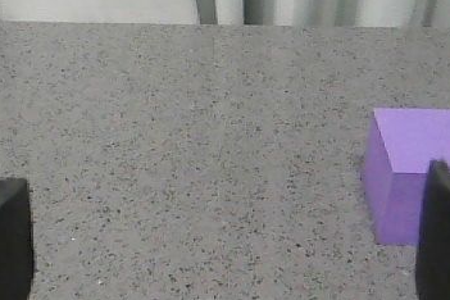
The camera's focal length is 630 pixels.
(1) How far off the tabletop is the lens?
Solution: The camera is 30.5 centimeters above the tabletop.
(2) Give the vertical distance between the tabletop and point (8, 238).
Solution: Measured up from the tabletop, point (8, 238) is at 23.2 centimeters.
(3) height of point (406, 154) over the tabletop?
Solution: Point (406, 154) is 5.9 centimeters above the tabletop.
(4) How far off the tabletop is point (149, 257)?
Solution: Relative to the tabletop, the height of point (149, 257) is 0.0 centimeters.
